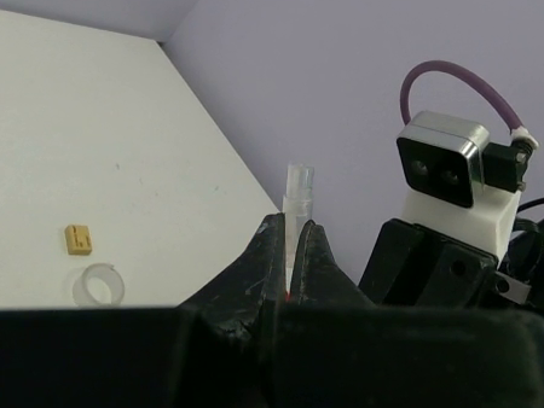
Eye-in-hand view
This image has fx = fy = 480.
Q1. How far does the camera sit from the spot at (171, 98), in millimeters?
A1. It's 875mm away.

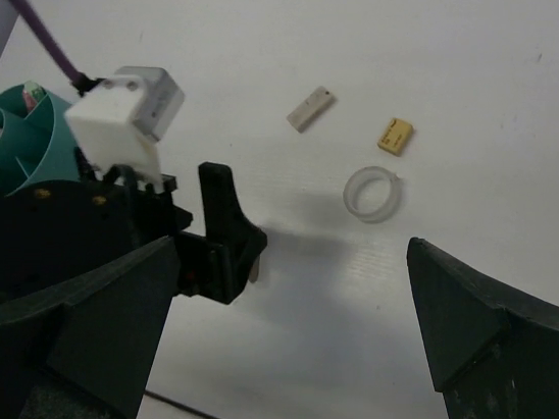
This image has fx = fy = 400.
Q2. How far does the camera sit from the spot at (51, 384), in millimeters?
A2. It's 82mm away.

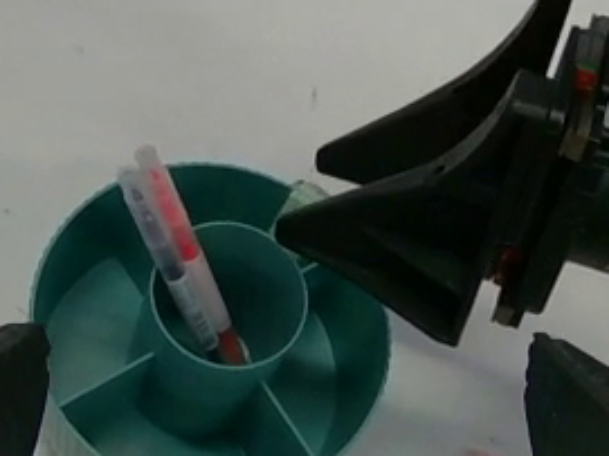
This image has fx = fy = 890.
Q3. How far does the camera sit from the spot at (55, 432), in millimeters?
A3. It's 347mm away.

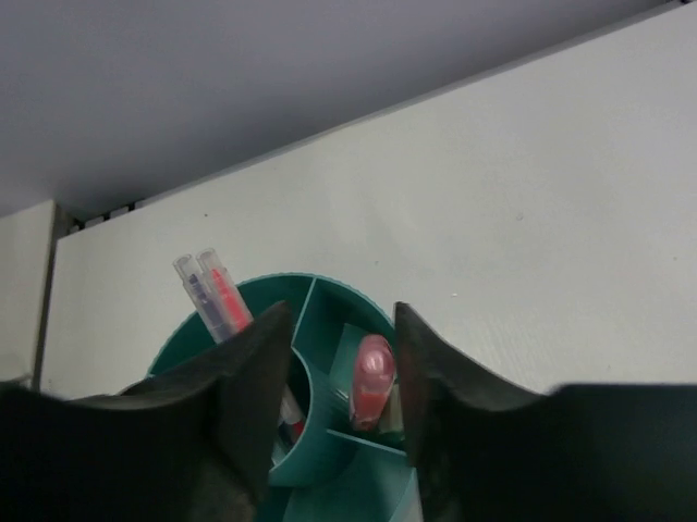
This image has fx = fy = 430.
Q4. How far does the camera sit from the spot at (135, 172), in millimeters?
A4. It's 442mm away.

